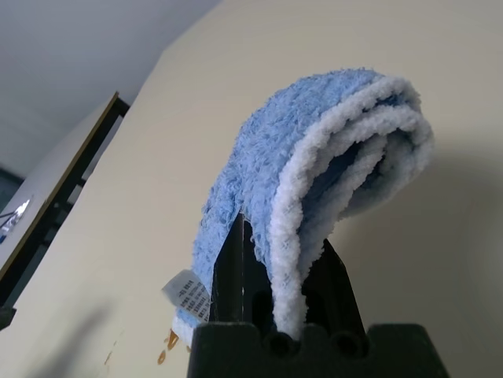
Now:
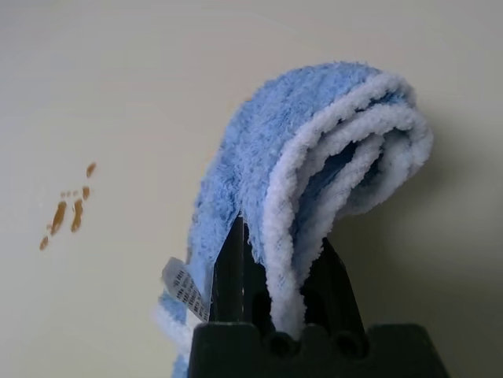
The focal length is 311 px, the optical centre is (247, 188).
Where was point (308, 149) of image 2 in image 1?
moved
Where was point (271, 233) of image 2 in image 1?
moved
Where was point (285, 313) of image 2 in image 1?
moved
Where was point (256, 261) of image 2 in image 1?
on the gripper
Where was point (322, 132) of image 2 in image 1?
moved
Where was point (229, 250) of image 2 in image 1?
on the gripper
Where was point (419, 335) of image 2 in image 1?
on the gripper
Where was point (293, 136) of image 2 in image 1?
moved
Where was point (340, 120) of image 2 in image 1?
moved
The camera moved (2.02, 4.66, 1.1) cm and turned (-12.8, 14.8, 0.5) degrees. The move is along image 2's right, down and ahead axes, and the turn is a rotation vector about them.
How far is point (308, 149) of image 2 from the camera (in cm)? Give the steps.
Match in image 1: it moved, so can't triangulate
Estimated depth: about 7.9 cm
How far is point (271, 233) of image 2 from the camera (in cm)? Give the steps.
Match in image 1: it moved, so can't triangulate
Estimated depth: about 7.3 cm
